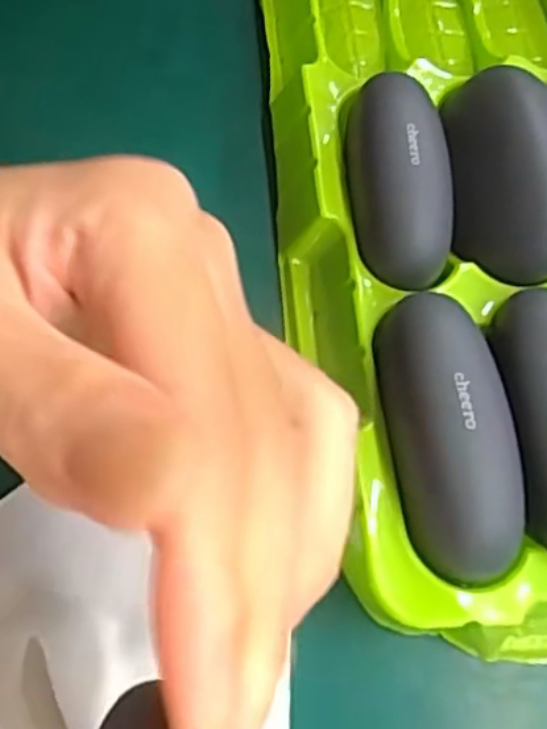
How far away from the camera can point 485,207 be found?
0.727 ft

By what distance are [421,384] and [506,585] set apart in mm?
48

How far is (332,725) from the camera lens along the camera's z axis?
0.689ft

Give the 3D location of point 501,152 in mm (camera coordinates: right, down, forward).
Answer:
(64, -60, 218)

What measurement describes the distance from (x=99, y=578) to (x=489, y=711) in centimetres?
10.1

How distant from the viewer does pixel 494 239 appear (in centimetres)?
22.0

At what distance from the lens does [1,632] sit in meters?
0.202

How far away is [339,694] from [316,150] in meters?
0.144

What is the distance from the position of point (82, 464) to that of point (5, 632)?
11.6 centimetres

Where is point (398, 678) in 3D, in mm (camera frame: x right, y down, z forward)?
(30, 74, 213)

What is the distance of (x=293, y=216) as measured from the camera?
0.780 ft

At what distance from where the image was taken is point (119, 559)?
0.218m

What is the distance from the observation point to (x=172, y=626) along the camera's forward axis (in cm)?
11.3

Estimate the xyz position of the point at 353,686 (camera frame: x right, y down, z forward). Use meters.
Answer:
(0.019, 0.076, 0.212)

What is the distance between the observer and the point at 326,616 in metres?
0.214

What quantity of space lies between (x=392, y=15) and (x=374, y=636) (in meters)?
0.201

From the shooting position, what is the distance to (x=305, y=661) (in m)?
0.212
